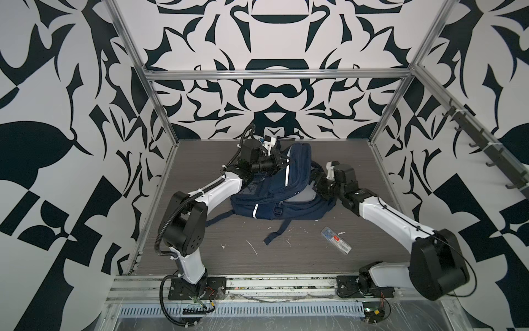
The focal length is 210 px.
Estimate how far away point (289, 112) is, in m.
1.15
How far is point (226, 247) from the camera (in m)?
0.85
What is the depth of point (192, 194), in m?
0.52
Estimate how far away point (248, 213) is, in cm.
88.2
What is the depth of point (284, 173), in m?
0.81
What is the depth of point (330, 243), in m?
0.86
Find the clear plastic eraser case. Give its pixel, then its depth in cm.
(327, 232), 87.9 cm
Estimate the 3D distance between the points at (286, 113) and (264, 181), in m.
0.44
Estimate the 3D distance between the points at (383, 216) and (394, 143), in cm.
70.3
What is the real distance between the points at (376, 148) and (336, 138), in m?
0.25
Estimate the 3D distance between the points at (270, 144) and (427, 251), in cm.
55.5
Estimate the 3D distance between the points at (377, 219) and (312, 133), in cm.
78.2
